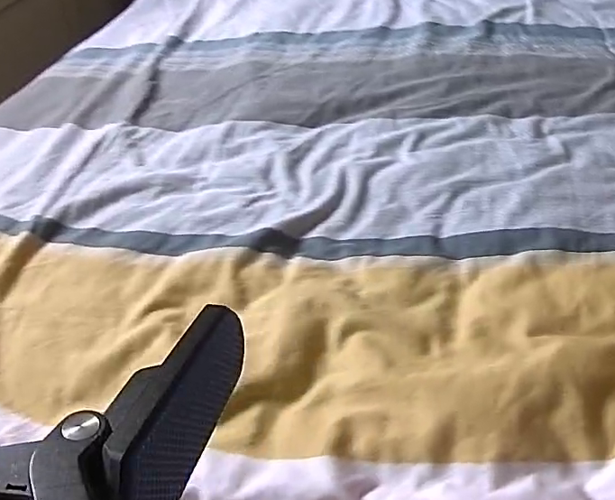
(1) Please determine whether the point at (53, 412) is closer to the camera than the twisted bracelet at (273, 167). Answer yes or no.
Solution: I don't see a twisted bracelet.
